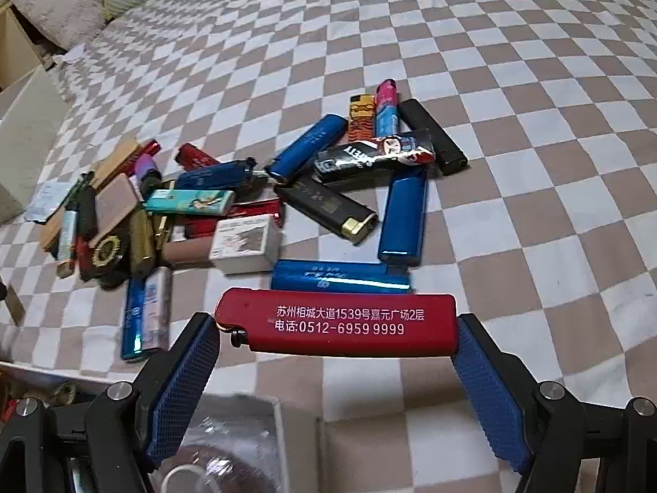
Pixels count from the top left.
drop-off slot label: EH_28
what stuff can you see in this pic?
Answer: there's a gripper holding a red lighter, a pile of lighters and other small items, a small white box and a checked cloth.
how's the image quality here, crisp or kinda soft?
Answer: a bit soft and grainy
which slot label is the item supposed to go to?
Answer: it should go to slot EH_28.
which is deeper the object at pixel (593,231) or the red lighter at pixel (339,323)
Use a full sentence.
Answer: As for the object at pixel (593,231) and the red lighter at pixel (339,323), the farther away is the object at pixel (593,231).
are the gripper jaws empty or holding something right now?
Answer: holding something
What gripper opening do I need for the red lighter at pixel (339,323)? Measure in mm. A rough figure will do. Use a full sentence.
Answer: Side to side, the width of the red lighter at pixel (339,323) is about 21 millimetres.
